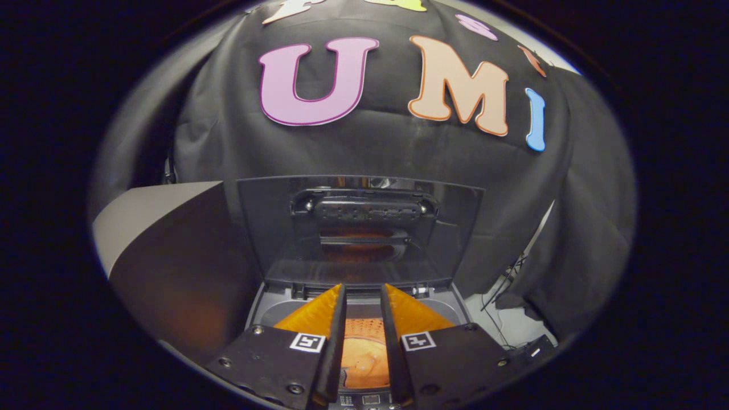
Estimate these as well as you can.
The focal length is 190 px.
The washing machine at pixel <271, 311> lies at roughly 236 mm from the camera.
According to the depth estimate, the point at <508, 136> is 389 mm from the camera.
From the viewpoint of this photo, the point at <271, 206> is 223 mm away.
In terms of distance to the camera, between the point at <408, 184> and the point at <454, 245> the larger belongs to the point at <454, 245>.
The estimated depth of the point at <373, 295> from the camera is 291 mm.
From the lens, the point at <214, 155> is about 388 mm away.
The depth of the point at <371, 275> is 291 mm.
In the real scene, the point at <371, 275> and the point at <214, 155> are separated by 571 mm, point to point.
